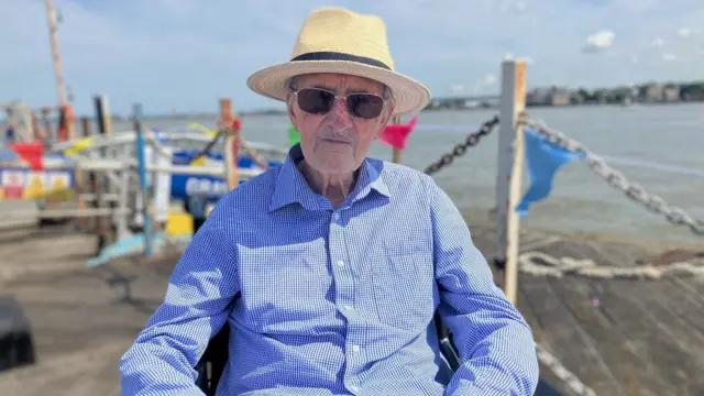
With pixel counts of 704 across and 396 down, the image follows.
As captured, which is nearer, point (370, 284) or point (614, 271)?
point (370, 284)

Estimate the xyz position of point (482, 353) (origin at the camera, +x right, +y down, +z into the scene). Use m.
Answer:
(0.37, 0.44, 1.43)

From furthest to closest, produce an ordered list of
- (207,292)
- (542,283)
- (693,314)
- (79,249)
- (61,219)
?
(61,219)
(79,249)
(542,283)
(693,314)
(207,292)

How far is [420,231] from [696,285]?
3511 millimetres

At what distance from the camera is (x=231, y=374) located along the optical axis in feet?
5.07

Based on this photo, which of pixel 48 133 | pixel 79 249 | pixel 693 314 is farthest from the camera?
pixel 48 133

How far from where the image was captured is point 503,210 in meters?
2.95

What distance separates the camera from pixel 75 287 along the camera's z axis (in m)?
4.77

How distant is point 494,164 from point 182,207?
31.8 feet

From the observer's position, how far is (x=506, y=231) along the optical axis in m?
2.93

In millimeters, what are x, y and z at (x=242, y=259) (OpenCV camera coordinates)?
(-320, 178, 1490)

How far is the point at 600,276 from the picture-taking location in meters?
4.11

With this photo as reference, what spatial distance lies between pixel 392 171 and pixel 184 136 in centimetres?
661

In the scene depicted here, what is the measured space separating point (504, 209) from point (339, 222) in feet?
5.39

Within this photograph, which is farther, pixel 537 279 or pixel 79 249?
pixel 79 249

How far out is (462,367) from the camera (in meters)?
1.42

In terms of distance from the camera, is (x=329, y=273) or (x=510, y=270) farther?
(x=510, y=270)

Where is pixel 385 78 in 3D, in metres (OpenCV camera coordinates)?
(0.10, -0.37, 1.60)

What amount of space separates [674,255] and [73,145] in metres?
7.75

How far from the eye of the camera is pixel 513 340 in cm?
144

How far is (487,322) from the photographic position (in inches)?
59.4

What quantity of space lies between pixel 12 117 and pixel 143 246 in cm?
1089

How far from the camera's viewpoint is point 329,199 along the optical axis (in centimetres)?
168
